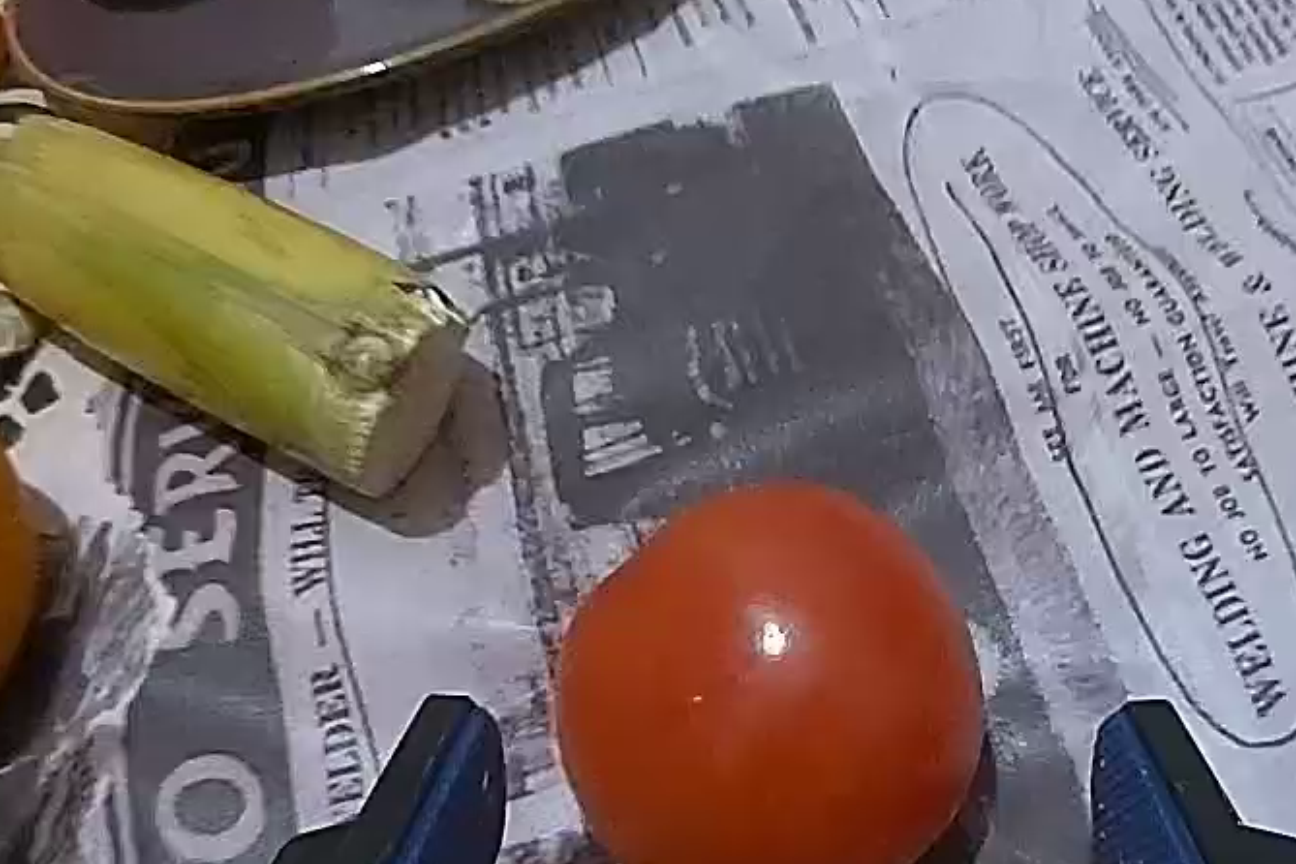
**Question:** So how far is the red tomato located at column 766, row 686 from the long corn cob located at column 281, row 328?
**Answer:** Around 8.7 cm, point to point.

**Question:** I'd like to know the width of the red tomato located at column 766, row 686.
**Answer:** 4.6 cm or so.

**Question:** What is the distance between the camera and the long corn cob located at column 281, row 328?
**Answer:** Depth: 15.5 cm.

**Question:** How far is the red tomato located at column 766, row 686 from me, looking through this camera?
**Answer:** Close to 11.7 cm.

